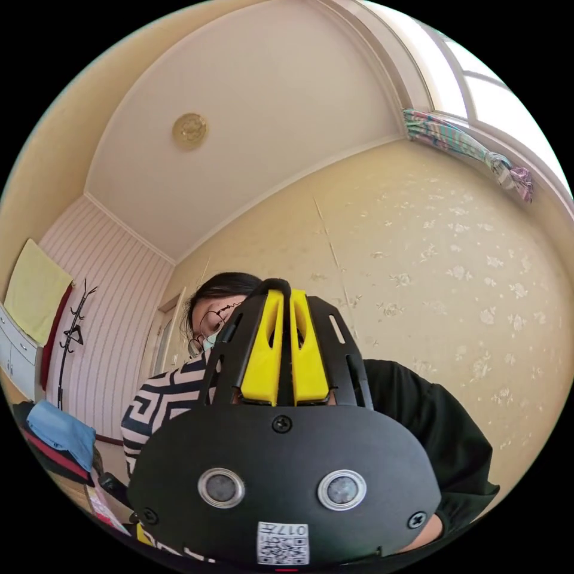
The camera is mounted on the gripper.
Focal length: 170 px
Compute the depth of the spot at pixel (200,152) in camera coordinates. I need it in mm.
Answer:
About 1579 mm.
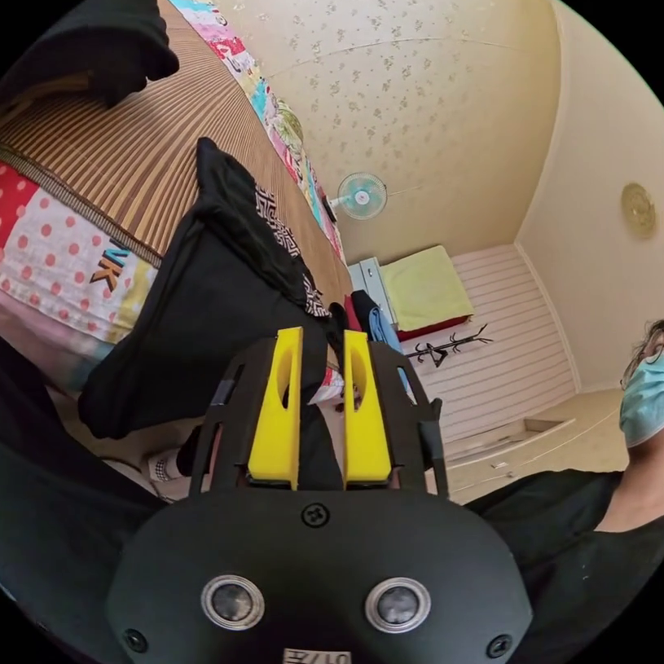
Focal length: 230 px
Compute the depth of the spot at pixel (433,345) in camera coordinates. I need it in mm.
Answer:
About 3013 mm.
